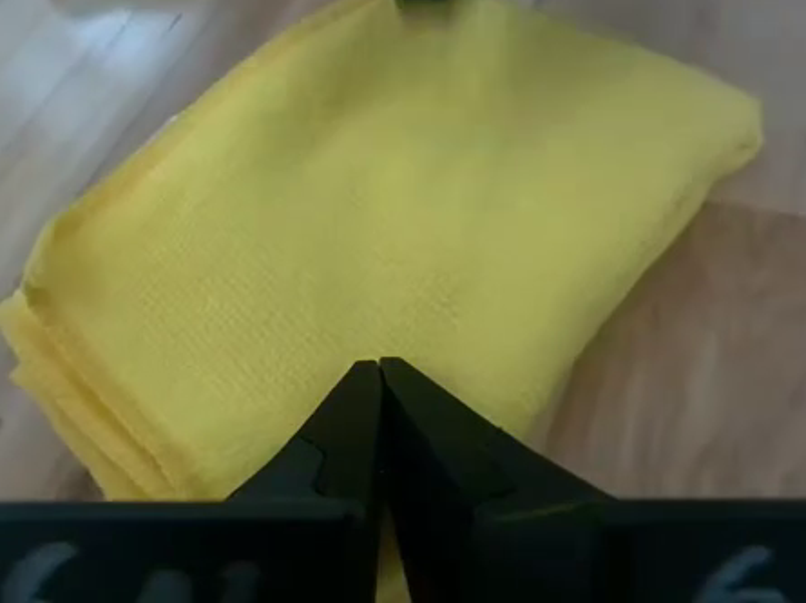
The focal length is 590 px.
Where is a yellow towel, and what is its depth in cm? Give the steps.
Position in the image: (413, 198)
Endpoints: (99, 483), (626, 46)
Size in the image = sqrt((626 - 99)**2 + (483 - 46)**2) = 685 px
True size ~ 15.4 cm
Depth = focal length * true size / size in the image = 590 * 15.4 / 685 = 13.3 cm
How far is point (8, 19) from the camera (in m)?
0.286
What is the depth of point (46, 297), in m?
0.130
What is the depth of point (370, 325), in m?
0.117
